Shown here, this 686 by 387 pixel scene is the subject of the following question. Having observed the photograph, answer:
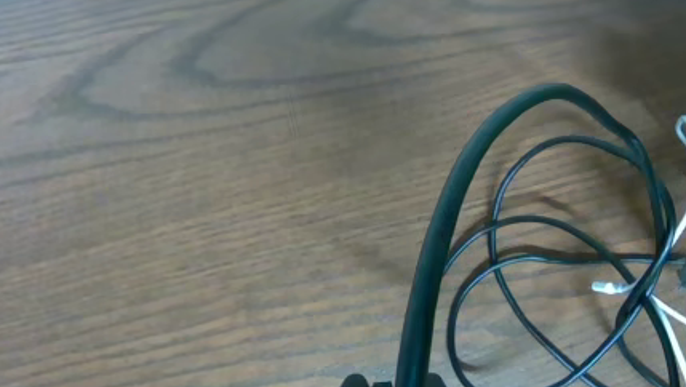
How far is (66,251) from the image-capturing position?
37.1 cm

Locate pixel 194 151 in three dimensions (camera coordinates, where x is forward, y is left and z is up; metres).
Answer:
(0.379, 0.103, 0.029)

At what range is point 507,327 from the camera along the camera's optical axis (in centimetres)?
32.7

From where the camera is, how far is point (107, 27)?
0.410 meters

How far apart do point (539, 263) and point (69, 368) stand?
0.317m

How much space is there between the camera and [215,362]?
34.2cm

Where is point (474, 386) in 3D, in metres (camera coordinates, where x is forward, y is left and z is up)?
(0.319, -0.084, -0.123)

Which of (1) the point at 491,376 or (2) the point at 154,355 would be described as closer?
(1) the point at 491,376

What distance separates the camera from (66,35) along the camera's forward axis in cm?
41.1

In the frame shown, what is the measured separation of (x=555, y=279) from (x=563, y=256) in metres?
0.016

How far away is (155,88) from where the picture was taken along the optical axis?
15.49 inches

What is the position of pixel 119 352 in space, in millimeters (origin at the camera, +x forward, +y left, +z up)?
(351, 146, -105)

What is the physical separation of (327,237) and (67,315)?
18.0cm

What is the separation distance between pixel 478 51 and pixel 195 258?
0.246 meters

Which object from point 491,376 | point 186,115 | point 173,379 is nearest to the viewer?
point 491,376

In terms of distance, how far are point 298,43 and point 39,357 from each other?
27.6cm

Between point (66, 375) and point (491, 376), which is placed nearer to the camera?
point (491, 376)

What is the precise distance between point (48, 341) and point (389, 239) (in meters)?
0.236

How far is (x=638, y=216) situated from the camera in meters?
0.334

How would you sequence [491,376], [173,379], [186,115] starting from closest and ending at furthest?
1. [491,376]
2. [173,379]
3. [186,115]

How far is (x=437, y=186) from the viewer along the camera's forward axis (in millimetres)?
354

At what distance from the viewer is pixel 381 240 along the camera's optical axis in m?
0.349

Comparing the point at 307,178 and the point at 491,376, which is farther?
the point at 307,178
